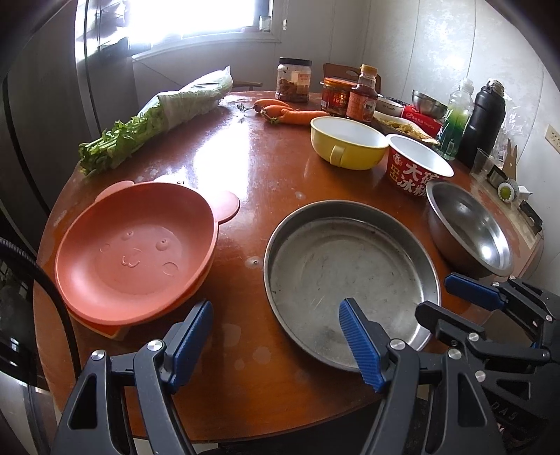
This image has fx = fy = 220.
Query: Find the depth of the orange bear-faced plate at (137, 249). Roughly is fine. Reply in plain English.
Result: The camera depth at the orange bear-faced plate at (137, 249) is 6 in.
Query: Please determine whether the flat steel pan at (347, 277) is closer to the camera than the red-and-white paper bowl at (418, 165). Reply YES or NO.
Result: YES.
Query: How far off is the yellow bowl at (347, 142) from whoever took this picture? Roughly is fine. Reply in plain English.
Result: The distance from the camera to the yellow bowl at (347, 142) is 9 in.
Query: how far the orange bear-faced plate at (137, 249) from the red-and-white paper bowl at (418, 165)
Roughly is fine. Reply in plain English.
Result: As the crow flies, the orange bear-faced plate at (137, 249) to the red-and-white paper bowl at (418, 165) is 12 in.
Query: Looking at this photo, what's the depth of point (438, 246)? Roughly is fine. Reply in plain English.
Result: The distance from the camera to point (438, 246) comes out to 7 in.
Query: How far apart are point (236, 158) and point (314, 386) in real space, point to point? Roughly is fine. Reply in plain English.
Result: The actual distance between point (236, 158) and point (314, 386) is close to 11 in.
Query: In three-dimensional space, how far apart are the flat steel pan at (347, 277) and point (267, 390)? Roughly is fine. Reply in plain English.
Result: As the crow flies, the flat steel pan at (347, 277) to point (267, 390) is 4 in.
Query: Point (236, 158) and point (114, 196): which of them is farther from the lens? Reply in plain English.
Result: Looking at point (236, 158) and point (114, 196), the one further back is point (236, 158).
